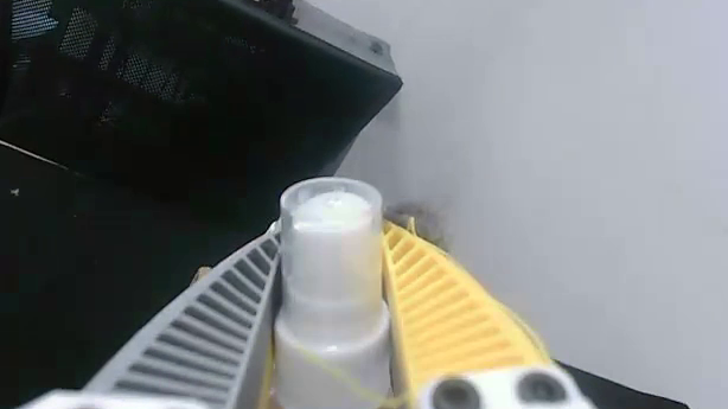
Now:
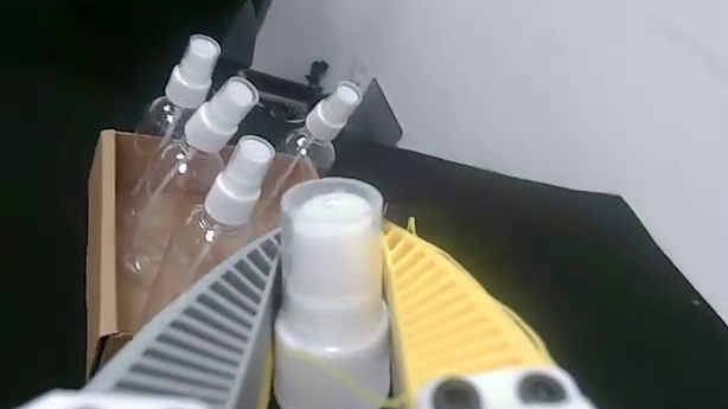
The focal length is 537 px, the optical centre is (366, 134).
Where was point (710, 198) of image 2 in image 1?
out of view
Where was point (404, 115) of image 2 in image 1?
hidden
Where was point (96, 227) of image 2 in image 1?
hidden
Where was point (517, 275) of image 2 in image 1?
out of view
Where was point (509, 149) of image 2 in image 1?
[571, 337]
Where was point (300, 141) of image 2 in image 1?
hidden
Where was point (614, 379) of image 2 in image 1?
out of view
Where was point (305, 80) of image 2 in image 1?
hidden
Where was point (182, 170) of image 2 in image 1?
hidden
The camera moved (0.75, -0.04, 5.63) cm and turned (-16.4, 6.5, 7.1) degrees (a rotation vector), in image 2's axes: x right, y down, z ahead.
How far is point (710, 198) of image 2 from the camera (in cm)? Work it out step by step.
In image 1: out of view, so can't triangulate
Depth by eye ≈ 70.8 cm
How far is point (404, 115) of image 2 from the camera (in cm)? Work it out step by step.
In image 1: hidden, so can't triangulate
Depth by eye ≈ 143.9 cm
